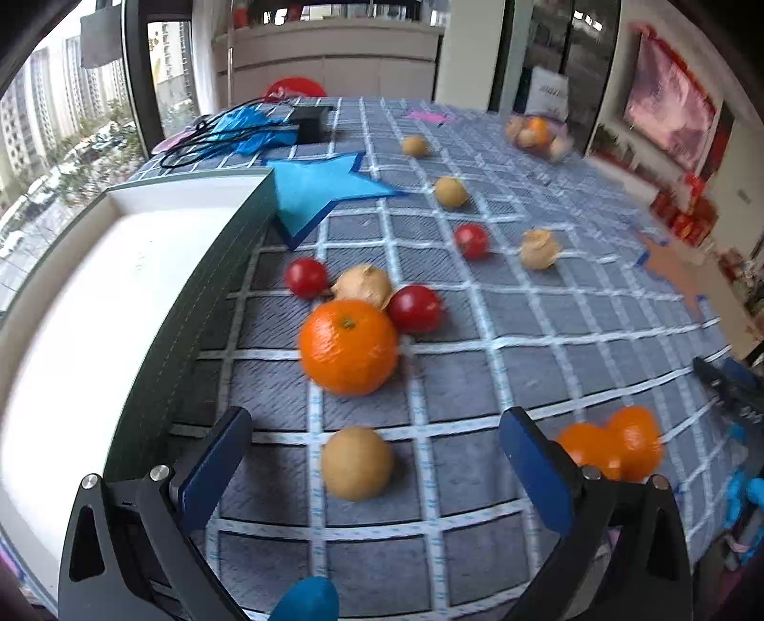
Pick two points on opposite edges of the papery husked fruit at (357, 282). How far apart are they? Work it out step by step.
Real span ≈ 2.7 cm
Edges: (336, 278), (393, 291)
Span in pixels = √((393 - 336)² + (291 - 278)²) = 58 px
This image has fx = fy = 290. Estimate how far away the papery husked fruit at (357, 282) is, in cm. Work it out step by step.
Distance from the camera = focal length · real span / span in pixels = 290 · 2.7 / 58 = 13.5 cm
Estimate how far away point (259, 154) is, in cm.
27.2
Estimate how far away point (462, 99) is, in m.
1.123
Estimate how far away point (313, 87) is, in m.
0.950
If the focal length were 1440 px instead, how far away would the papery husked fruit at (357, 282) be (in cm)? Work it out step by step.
Distance from the camera = focal length · real span / span in pixels = 1440 · 2.7 / 58 = 67.0 cm
